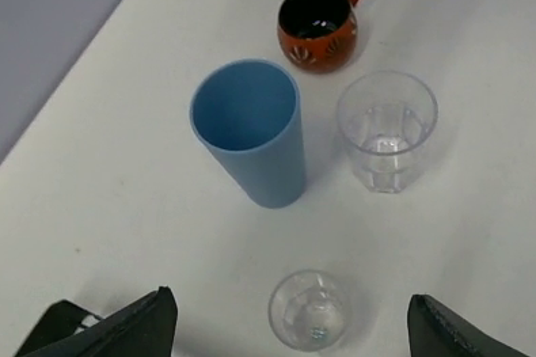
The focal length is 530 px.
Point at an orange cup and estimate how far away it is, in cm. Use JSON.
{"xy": [316, 16], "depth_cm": 56.2}
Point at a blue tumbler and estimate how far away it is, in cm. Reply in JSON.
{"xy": [247, 102], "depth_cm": 45.9}
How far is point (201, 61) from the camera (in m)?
0.597
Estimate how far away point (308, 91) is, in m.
0.561
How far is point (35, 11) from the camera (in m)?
0.558
